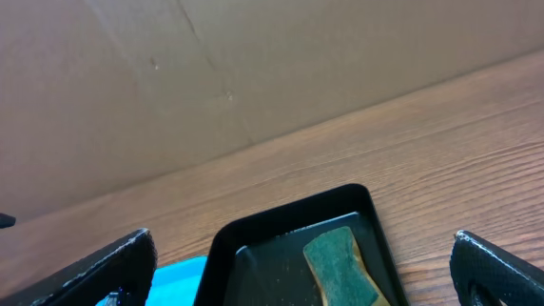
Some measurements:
**Question:** Relative move from jaws to the sponge? Roughly is fine.
**Answer:** Right 0.03 meters / down 0.15 meters / forward 0.14 meters.

**Question:** how do i move the hand so it points straight at the black tray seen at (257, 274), left/right and up/down
Roughly is fine.
**Answer:** Left 0.05 meters / down 0.21 meters.

**Question:** Teleop check — nudging the hand 0.3 meters forward, would it still be short of the black tray? Write 1 for yes and 0 for no.
**Answer:** 0

